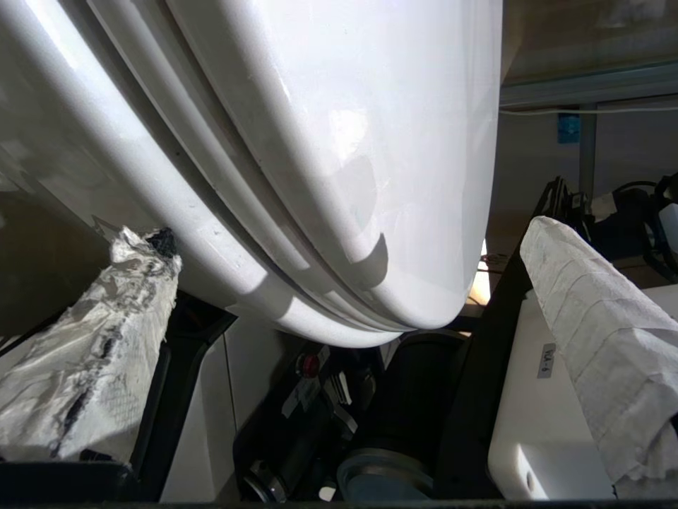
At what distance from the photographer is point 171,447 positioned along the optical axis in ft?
1.132

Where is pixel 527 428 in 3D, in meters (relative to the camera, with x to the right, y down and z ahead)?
(0.131, 0.122, 0.326)

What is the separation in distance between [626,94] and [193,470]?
1.238 m

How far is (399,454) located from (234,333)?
0.587 feet

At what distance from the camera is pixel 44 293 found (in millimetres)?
491

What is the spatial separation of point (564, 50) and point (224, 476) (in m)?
1.251

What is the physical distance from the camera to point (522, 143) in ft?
4.171

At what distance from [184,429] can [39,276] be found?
274mm

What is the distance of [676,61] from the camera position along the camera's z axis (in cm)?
109.5

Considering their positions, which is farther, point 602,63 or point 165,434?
point 602,63

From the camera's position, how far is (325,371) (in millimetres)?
588

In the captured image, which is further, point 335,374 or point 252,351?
point 335,374

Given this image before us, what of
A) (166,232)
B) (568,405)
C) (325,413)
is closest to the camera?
(166,232)

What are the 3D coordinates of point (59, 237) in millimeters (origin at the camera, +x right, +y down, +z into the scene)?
(-320, -19, 504)

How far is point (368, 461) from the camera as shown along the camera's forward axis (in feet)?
1.356

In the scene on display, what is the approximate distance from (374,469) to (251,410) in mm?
127

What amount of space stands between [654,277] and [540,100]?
0.767m

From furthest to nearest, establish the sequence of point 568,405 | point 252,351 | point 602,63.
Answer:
1. point 602,63
2. point 252,351
3. point 568,405

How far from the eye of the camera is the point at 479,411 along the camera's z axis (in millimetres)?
368

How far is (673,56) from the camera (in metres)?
1.103

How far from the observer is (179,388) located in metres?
0.360

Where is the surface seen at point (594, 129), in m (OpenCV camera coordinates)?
(0.635, -0.311, 1.184)

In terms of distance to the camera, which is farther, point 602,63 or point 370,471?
point 602,63
